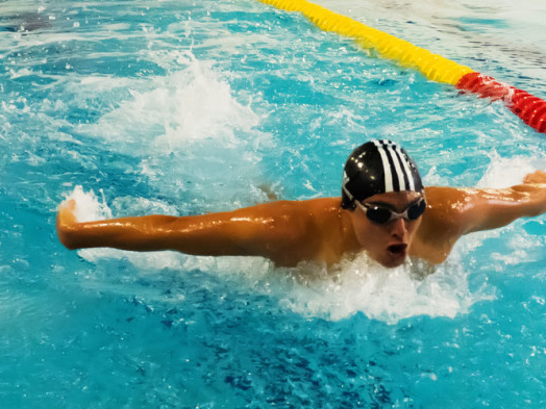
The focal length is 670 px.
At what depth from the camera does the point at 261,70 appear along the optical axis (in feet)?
21.5

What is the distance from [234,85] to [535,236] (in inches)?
129

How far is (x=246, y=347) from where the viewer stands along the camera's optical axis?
2979 mm

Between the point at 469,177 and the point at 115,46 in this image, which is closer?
the point at 469,177

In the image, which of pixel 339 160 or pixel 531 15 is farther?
pixel 531 15

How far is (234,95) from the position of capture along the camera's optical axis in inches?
232

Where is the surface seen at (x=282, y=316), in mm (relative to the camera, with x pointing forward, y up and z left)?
(3160, -533, -48)

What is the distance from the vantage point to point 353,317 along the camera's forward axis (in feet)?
10.4

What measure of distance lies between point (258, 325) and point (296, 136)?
2.26 m

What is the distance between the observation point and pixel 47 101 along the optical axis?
583cm

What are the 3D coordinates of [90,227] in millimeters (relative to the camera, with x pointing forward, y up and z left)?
(2771, -94, 746)

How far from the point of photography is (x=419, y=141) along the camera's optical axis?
4989 millimetres

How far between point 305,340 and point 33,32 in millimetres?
6527

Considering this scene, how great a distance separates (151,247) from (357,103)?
3.35m

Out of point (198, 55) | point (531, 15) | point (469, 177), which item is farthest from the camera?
point (531, 15)

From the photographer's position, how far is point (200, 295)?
130 inches

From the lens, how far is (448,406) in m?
2.66

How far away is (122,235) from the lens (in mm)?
2750

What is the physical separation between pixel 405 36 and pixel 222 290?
18.0 ft

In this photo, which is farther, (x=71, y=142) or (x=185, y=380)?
(x=71, y=142)

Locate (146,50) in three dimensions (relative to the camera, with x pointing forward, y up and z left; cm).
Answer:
(737, 169, 138)

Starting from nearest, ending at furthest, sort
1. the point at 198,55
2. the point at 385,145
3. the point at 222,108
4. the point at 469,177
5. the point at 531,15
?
the point at 385,145 → the point at 469,177 → the point at 222,108 → the point at 198,55 → the point at 531,15

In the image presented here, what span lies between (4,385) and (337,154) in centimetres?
276
